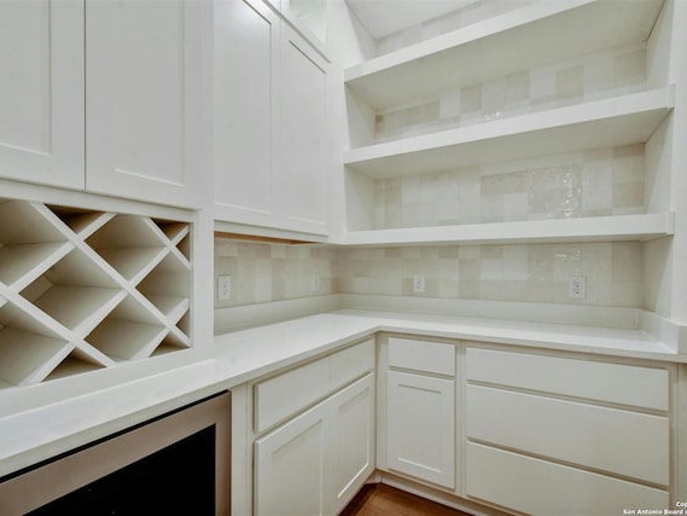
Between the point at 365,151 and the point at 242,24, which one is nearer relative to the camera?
the point at 242,24

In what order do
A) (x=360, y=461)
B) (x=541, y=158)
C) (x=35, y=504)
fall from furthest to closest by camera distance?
(x=541, y=158), (x=360, y=461), (x=35, y=504)

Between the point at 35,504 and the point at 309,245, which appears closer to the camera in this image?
the point at 35,504

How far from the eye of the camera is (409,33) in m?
2.35

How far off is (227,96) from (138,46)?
41cm

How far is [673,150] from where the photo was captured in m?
1.34

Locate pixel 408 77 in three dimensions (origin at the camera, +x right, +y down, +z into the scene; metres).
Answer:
(0.39, -1.09, 2.05)

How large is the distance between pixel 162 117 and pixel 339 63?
4.63ft

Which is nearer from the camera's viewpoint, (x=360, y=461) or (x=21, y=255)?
(x=21, y=255)

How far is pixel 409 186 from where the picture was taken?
234cm

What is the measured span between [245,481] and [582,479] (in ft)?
4.28

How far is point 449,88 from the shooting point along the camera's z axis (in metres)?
2.16

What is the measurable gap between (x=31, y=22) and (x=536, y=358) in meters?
1.88

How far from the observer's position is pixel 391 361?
5.72 feet

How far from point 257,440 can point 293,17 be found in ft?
5.92

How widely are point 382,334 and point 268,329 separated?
59 centimetres

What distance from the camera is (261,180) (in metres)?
1.43

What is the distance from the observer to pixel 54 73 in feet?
2.37

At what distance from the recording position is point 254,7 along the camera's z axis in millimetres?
1379

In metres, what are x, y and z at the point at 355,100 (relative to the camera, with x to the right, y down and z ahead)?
(0.08, -1.03, 2.23)

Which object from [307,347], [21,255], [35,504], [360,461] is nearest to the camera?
[35,504]

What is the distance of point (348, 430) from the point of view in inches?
59.8

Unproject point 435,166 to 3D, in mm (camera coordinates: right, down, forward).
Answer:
(578, -577, 2136)
